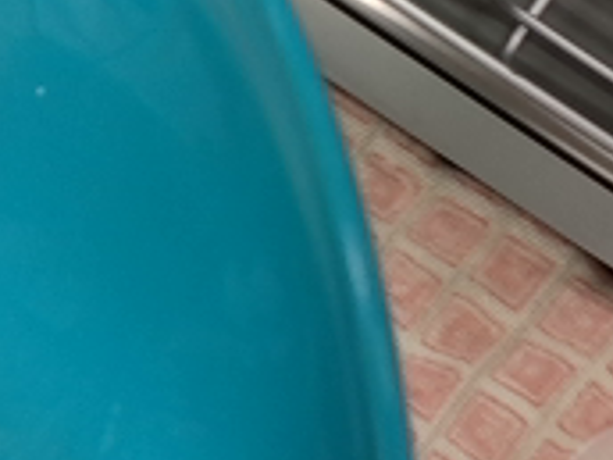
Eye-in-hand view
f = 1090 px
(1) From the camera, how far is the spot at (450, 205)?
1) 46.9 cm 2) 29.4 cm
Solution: 2)
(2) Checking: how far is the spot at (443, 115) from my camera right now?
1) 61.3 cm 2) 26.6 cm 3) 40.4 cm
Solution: 2)
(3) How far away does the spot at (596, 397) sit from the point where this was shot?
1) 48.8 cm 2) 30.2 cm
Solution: 2)
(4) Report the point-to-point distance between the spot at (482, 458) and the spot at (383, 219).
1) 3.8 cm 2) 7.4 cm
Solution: 2)
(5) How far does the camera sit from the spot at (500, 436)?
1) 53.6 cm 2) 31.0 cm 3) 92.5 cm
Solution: 2)
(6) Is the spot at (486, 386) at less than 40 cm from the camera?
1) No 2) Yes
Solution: 2)
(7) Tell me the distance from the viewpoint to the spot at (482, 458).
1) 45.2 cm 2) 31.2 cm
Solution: 2)
